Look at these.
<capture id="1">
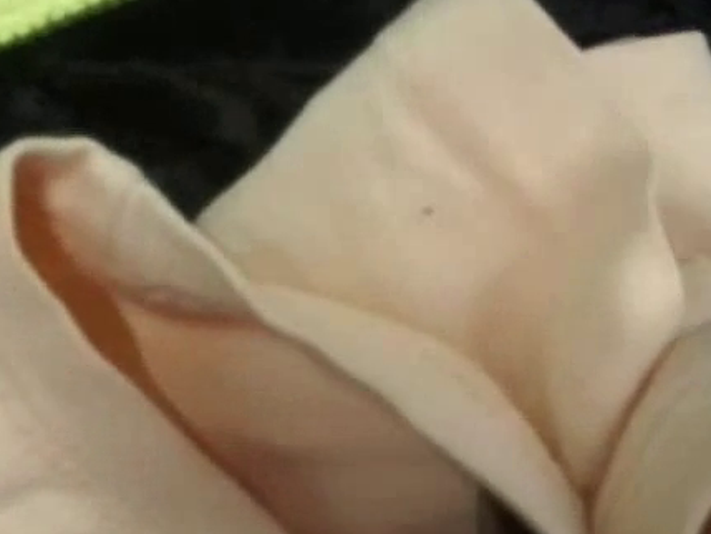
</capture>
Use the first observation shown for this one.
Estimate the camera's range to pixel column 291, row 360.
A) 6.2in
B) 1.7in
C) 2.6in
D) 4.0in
A
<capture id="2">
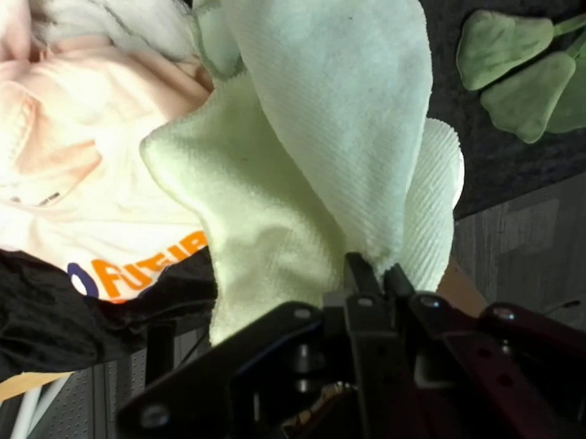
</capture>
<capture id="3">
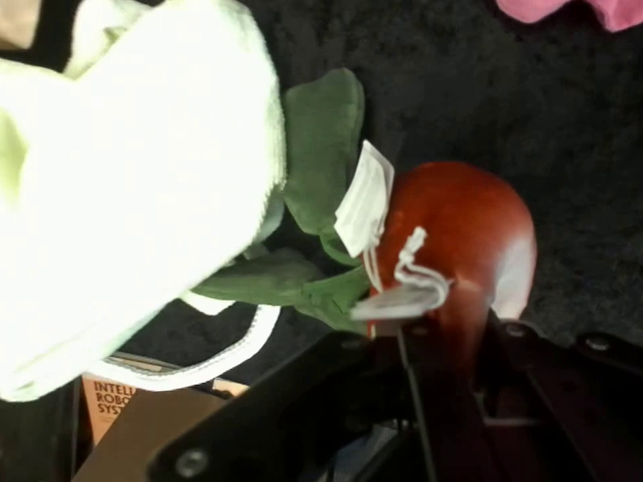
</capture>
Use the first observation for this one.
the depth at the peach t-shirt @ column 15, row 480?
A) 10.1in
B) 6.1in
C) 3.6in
B
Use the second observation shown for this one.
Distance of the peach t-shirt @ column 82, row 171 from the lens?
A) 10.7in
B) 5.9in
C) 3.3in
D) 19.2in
A
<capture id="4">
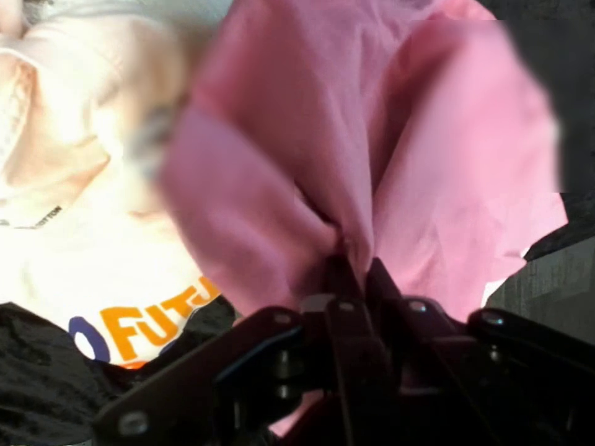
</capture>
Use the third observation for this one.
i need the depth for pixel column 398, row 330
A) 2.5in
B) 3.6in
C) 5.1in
C
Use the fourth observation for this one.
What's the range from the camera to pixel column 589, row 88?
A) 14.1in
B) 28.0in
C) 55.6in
A
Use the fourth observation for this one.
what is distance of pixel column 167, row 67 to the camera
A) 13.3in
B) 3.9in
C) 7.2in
C
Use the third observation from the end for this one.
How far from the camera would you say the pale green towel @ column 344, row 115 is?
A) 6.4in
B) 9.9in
A
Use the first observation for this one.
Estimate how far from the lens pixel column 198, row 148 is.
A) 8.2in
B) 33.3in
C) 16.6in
A
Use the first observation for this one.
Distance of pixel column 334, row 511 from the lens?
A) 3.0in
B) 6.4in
B
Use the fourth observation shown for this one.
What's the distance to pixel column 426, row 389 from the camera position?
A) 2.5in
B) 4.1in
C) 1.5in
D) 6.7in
B
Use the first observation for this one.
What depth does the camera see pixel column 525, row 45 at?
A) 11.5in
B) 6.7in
B
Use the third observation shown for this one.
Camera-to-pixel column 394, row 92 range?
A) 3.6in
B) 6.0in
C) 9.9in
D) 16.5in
C
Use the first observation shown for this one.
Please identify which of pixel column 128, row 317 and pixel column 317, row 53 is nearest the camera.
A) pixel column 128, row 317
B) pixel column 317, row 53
A
